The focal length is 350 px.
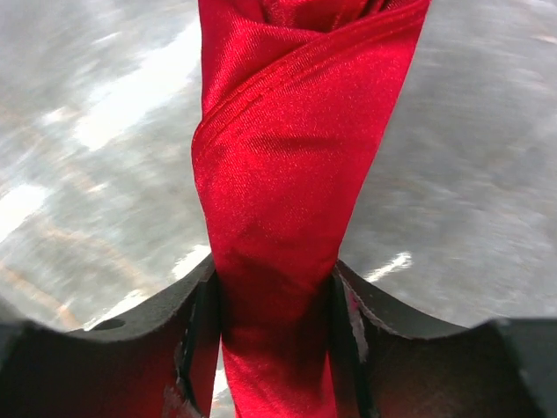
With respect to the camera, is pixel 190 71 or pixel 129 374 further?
pixel 190 71

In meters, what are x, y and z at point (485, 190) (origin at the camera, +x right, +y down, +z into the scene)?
(0.087, -0.008, 0.143)

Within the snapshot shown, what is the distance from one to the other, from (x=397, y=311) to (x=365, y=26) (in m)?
0.080

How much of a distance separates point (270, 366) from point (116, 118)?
0.113 meters

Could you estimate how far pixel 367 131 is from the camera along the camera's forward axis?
11.0 cm

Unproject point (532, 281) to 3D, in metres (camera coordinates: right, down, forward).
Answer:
(0.117, 0.033, 0.157)

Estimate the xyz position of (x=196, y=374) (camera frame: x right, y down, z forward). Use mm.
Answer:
(-22, 45, 92)

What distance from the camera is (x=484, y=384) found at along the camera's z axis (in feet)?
0.128

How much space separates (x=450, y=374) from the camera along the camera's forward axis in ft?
0.151

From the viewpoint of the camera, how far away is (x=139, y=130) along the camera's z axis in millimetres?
137

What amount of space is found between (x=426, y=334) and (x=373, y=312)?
0.020 metres

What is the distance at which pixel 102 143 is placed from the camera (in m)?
0.138

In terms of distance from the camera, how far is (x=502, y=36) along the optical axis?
0.410ft

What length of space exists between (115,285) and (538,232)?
7.55 inches

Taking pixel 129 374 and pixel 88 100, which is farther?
pixel 88 100

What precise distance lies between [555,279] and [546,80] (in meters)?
0.089

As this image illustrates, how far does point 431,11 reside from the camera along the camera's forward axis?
0.122m

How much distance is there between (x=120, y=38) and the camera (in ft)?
0.413

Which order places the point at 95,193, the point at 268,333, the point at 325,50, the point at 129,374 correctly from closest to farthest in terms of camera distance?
the point at 129,374 → the point at 325,50 → the point at 268,333 → the point at 95,193

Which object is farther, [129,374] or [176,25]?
[176,25]

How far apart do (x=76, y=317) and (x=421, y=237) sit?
166mm

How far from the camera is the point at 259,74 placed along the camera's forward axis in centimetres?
10.1

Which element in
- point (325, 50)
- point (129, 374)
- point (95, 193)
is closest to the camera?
point (129, 374)
